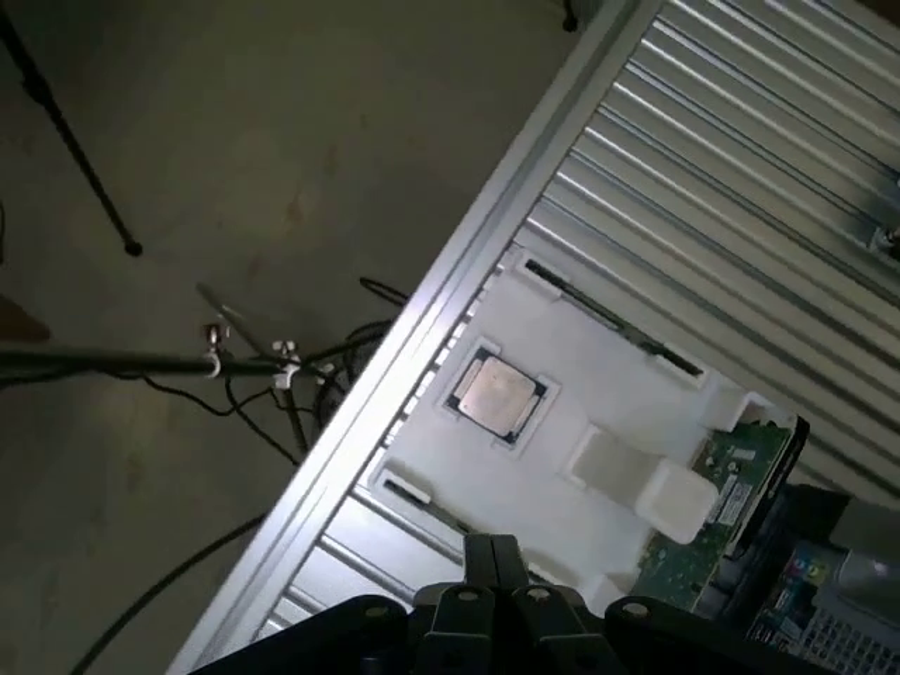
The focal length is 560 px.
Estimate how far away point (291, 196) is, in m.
1.255
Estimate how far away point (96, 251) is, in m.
1.231
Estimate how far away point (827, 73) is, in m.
0.401
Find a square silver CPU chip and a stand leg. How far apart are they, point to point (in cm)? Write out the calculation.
Square silver CPU chip: pixel (495, 394), depth: about 35.6 cm
Stand leg: pixel (35, 85), depth: about 82.8 cm
Gap in the image plane: about 78.0 cm
Depth gap = 82.8 - 35.6 = 47.2 cm
Total distance = sqrt(gap in the image plane^2 + depth gap^2) = sqrt(78.0^2 + 47.2^2) = 91.2 cm
